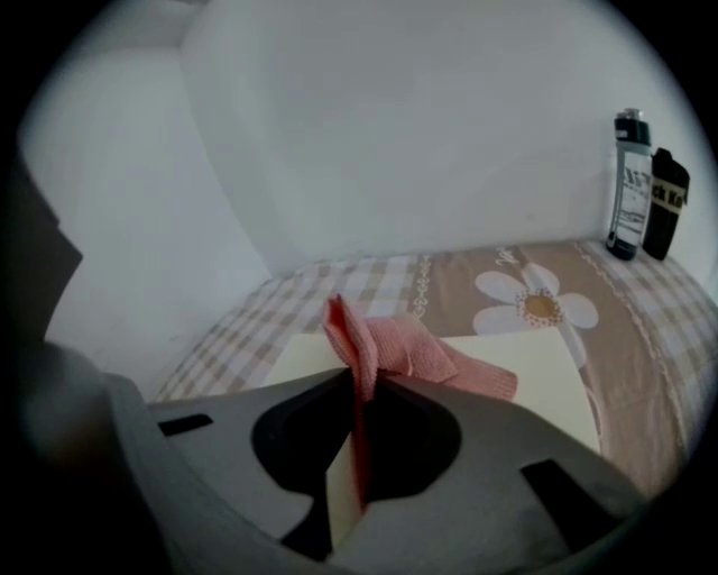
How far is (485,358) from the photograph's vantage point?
0.095 meters

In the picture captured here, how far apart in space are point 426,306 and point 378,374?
0.154 meters

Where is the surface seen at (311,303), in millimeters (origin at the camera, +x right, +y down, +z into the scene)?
(-98, 38, 326)

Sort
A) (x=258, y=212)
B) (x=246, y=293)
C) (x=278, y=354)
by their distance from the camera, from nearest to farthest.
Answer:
(x=278, y=354)
(x=258, y=212)
(x=246, y=293)

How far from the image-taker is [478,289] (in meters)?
0.213

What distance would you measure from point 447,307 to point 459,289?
0.041 metres

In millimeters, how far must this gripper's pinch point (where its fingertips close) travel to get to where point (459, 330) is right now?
140

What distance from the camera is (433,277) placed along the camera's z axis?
0.267 metres

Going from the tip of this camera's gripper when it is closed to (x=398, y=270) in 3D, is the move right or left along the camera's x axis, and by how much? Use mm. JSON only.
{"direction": "right", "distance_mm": 80}

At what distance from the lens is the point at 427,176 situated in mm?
265

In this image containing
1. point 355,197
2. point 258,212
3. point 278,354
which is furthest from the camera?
point 258,212

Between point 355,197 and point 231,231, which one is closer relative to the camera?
point 355,197

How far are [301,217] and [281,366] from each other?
37.2cm

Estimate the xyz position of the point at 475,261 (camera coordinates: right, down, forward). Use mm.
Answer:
(202, -42, 264)

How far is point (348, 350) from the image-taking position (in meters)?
0.100

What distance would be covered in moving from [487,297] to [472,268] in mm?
71

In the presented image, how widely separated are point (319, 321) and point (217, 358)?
248 millimetres

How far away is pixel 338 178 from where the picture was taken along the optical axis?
0.316m

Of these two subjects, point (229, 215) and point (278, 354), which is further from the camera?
point (229, 215)

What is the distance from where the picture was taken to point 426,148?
23.4cm

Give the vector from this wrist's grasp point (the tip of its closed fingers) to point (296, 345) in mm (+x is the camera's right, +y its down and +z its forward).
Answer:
(-58, 9, 53)

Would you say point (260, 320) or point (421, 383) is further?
point (260, 320)

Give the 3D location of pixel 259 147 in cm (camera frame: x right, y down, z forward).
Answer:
(-24.8, -33.6, 31.0)

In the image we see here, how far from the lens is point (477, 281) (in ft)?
0.742

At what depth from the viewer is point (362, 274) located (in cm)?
34.3

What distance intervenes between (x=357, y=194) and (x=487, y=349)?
0.340 m

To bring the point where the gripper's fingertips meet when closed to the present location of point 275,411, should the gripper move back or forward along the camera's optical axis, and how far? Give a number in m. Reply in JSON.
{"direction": "back", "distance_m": 0.057}
